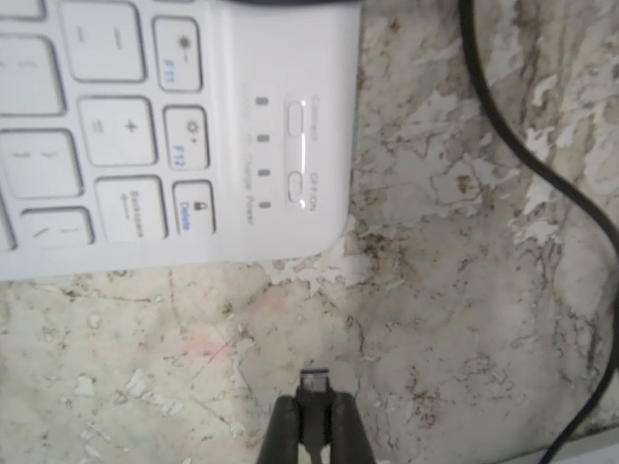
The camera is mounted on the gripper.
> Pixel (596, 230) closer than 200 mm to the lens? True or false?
True.
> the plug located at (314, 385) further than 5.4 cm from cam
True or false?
True.
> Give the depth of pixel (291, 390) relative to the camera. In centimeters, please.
The camera is 12.1 cm from pixel (291, 390).
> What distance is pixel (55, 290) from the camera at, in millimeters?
It's 91 mm away.
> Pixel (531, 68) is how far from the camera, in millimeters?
Somewhere near 97 mm.
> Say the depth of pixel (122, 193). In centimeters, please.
Its depth is about 8.2 cm.
